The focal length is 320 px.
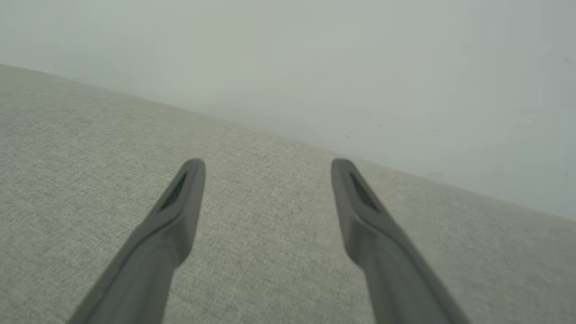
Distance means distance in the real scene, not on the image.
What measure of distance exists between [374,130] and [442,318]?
432 millimetres

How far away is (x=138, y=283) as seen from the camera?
67 millimetres

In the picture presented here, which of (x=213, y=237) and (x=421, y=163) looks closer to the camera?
(x=213, y=237)

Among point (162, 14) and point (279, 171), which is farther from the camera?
point (162, 14)

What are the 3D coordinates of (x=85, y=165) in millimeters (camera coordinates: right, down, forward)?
(-145, 3, 218)

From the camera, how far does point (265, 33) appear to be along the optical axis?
1.525ft

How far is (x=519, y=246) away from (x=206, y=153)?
0.759 ft

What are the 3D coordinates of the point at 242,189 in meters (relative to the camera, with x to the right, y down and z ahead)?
(-0.032, 0.019, 0.221)

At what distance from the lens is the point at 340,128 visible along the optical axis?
49.1cm

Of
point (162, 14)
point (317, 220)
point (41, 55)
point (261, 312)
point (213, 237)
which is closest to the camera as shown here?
point (261, 312)

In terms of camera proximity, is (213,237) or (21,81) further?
(21,81)

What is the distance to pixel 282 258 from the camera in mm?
172

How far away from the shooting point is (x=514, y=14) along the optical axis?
36.2 cm

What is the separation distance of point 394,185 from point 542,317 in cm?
12.1

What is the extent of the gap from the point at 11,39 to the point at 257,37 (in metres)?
0.630

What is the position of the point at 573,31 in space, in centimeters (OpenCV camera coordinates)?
(31.1, -14.2, 35.1)

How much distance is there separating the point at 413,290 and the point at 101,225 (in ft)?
0.548

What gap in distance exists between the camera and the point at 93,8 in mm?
549

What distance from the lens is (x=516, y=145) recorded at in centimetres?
42.1

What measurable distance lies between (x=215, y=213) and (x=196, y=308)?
64 millimetres

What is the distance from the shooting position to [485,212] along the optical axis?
25.0 cm

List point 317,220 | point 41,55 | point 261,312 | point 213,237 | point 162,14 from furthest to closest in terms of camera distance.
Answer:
1. point 41,55
2. point 162,14
3. point 317,220
4. point 213,237
5. point 261,312

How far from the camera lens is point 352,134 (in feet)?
1.601
